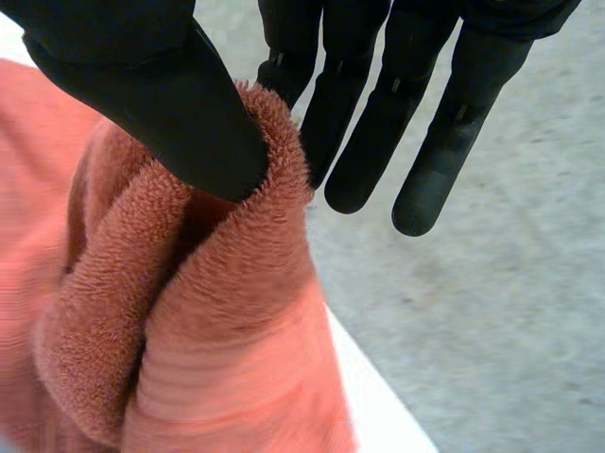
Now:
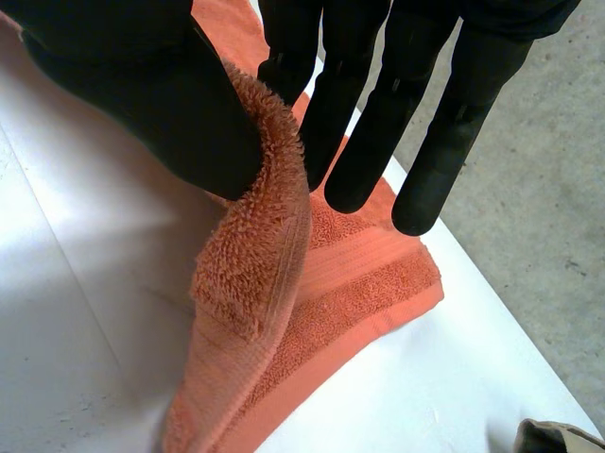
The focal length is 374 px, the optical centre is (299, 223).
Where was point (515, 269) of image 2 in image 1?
[361, 308]
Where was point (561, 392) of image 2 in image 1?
[404, 425]
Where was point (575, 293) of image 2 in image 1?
[412, 328]
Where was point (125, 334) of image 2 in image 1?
out of view
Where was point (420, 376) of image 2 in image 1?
out of view
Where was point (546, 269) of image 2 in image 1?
[387, 306]
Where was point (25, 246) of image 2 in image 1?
out of view
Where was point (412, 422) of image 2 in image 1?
out of view
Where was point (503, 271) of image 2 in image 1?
[351, 310]
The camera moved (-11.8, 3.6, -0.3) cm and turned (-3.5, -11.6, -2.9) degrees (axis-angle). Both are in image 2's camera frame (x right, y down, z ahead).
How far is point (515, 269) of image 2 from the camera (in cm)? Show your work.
In image 1: (361, 308)
Lens distortion: small
Without the rotation = (361, 308) rotated by (3.5, 11.6, 2.9) degrees = (437, 293)
Shift in x = 437 - 515 = -78 px
Pixels from centre = 437 - 299 = 138 px
Depth = (focal length × move right - pixels from centre × move ahead) / shift = (374 × (-11.8) - 138 × (-0.3)) / (-78) = (-4413.2 - (-41.4)) / (-78) = -4371.8 / (-78) = 56.0 cm
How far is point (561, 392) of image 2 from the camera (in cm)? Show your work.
In image 1: (404, 425)
Lens distortion: small
Without the rotation = (404, 425) rotated by (3.5, 11.6, 2.9) degrees = (476, 418)
Shift in x = 476 - 561 = -85 px
Pixels from centre = 476 - 299 = 177 px
Depth = (focal length × move right - pixels from centre × move ahead) / shift = (374 × (-11.8) - 177 × (-0.3)) / (-85) = (-4413.2 - (-53.1)) / (-85) = -4360.1 / (-85) = 51.3 cm
